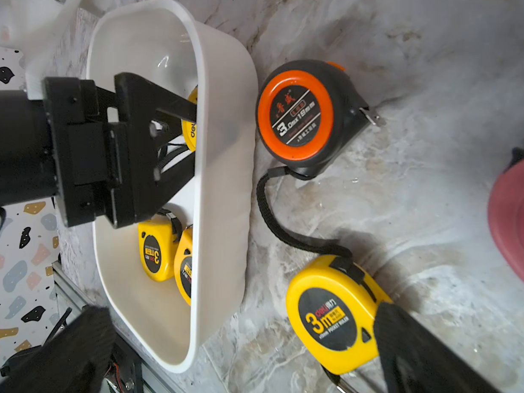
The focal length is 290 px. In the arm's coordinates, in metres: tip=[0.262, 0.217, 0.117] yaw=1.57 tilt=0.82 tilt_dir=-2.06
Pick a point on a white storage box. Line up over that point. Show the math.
White storage box: pixel (149, 39)
Where the gripper would land: (366, 234)
Offset right in the image ≈ -0.182 m
Offset up in the image ≈ 0.128 m
Image right, in the arm's axes = (cos(yaw), sin(yaw)) = (cos(1.57), sin(1.57)) = (0.001, 1.000)
Image up, in the arm's axes = (-sin(yaw), cos(yaw)) = (-1.000, 0.001)
Move = offset right * image right + offset up * image up = -0.182 * (0.001, 1.000) + 0.128 * (-1.000, 0.001) = (-0.128, -0.182) m
New position = tip + move = (0.262, 0.217) + (-0.128, -0.182) = (0.134, 0.035) m
Distance to move = sqrt((-0.128)^2 + (-0.182)^2) = 0.223 m
Lined up to begin with (within 0.02 m)? 0.223 >= 0.02, so no
